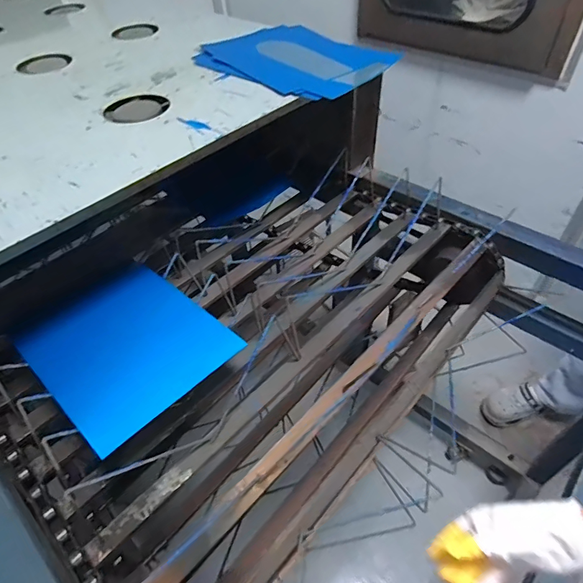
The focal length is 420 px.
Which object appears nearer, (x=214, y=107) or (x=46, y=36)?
(x=214, y=107)

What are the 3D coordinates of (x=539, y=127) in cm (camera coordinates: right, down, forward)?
(81.9, -54.3, 138.9)

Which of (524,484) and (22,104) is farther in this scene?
(524,484)

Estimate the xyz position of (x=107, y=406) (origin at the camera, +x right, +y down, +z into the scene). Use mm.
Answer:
(-231, 144, 526)

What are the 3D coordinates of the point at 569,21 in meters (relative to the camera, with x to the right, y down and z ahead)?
(0.752, -0.732, 1.139)

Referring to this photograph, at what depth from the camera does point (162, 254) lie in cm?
72.3

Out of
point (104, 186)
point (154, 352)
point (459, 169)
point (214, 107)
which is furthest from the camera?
point (459, 169)

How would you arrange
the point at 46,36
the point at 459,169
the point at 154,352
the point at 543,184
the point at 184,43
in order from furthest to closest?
1. the point at 459,169
2. the point at 543,184
3. the point at 46,36
4. the point at 184,43
5. the point at 154,352

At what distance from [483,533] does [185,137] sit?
0.624 meters

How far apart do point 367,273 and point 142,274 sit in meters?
0.624

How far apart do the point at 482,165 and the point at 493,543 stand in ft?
4.772

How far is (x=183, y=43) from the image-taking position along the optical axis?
0.899 meters

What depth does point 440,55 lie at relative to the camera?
148.8 centimetres

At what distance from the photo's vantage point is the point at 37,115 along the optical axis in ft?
2.270

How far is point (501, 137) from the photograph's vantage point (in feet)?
4.885

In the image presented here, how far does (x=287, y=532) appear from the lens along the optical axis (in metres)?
0.533

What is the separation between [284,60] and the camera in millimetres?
796

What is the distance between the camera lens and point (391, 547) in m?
1.215

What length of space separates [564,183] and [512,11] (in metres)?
0.612

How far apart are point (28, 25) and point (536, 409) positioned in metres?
1.900

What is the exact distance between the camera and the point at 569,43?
3.861 ft

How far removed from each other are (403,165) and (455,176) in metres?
0.228

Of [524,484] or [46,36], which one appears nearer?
[46,36]
